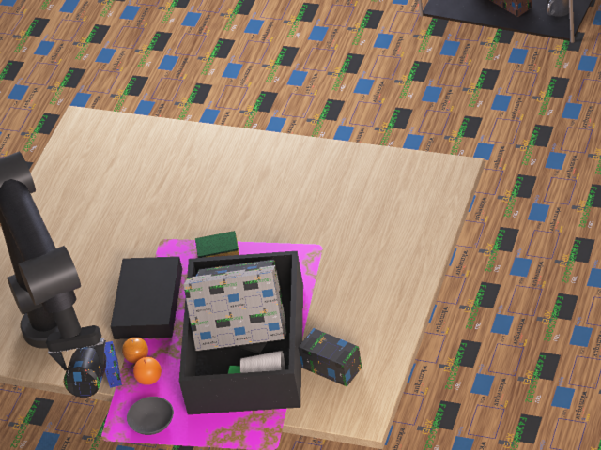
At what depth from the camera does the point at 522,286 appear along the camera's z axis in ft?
18.550

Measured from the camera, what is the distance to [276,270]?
4.766 meters

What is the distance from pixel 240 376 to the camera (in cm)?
457.1

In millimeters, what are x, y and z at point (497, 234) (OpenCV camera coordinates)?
(558, 28, 5804)

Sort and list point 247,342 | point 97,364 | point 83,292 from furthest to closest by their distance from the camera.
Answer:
point 83,292
point 247,342
point 97,364

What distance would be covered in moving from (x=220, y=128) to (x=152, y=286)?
60.8 centimetres

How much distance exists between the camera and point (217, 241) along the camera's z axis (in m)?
4.994

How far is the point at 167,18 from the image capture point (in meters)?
6.675

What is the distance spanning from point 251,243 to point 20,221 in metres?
0.841

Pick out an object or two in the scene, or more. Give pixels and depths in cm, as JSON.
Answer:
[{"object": "bowl", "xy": [150, 415], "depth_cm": 467.6}, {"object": "box", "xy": [330, 357], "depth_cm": 463.7}]

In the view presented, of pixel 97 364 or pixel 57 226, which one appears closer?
pixel 97 364

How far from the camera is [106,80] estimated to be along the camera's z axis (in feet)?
21.307

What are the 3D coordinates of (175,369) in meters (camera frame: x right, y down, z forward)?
(-0.292, 0.338, 4.770)

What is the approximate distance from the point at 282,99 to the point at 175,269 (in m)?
1.496

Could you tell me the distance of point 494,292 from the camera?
18.536ft

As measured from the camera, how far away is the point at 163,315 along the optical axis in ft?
15.852

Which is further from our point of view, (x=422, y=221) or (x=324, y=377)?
(x=422, y=221)

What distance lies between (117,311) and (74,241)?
33.0 cm
